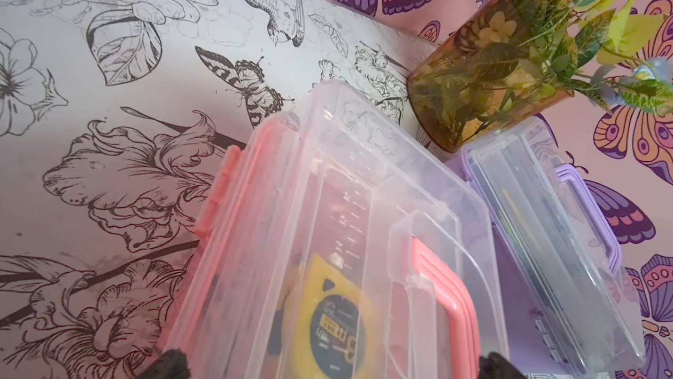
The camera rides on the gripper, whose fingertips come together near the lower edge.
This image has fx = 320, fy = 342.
Q: lateral delta fingertips to the lid @ column 573, row 316
(in cm)
A: 24 centimeters to the right
Q: Check the distance from my fingertips to the purple handle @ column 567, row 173. (in cm)
A: 40 centimeters
Q: I need the approach-axis distance from the fingertips to the lid @ column 573, row 316. (in cm)
A: 17 centimeters
